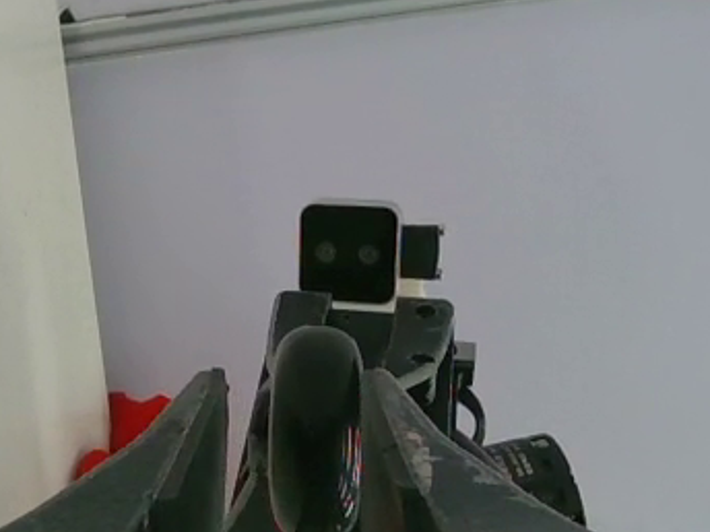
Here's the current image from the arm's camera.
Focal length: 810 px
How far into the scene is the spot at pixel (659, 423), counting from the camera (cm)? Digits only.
80.1
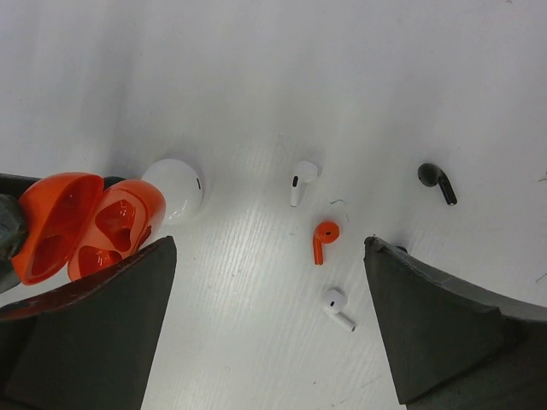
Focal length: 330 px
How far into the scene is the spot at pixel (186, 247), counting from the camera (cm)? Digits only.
26.4
